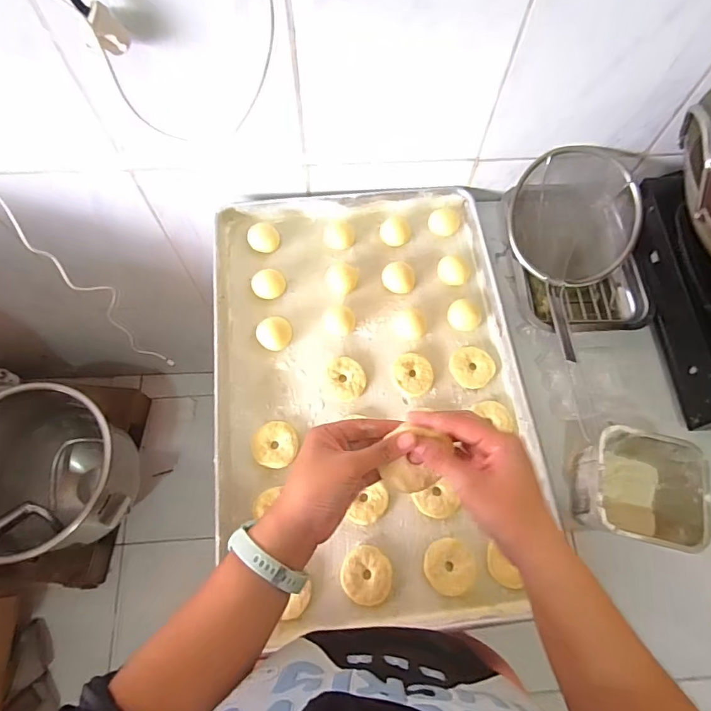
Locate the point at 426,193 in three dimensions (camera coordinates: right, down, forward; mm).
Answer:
(112, -256, 733)

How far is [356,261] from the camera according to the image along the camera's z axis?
0.700 meters

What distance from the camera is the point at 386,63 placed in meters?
0.562

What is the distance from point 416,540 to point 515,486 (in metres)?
0.255

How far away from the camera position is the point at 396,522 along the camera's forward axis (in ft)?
1.814

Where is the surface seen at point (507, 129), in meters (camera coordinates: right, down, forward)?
(0.208, -0.307, 0.635)

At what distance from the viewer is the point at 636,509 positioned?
0.570 m

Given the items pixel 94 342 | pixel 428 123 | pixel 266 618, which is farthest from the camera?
pixel 94 342

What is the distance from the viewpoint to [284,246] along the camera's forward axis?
69.7 cm

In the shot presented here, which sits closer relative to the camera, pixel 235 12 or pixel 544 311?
pixel 235 12

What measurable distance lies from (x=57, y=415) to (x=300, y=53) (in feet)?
3.130

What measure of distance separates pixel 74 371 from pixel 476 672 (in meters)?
1.319

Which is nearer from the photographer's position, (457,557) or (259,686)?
(259,686)

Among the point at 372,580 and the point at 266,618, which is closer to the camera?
the point at 266,618

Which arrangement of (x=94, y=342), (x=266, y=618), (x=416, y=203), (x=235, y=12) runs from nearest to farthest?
(x=266, y=618)
(x=235, y=12)
(x=416, y=203)
(x=94, y=342)

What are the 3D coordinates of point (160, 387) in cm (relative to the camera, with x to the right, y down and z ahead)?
(-57.6, 9.6, 134.9)

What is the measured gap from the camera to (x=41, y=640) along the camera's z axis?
105.8 cm

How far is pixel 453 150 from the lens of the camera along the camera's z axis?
0.676 m

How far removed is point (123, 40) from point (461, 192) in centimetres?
47.6

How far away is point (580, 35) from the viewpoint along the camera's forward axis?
20.64 inches

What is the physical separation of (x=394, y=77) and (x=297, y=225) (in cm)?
24.3

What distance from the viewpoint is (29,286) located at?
1.083 m

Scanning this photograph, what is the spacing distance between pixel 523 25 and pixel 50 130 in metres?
0.585
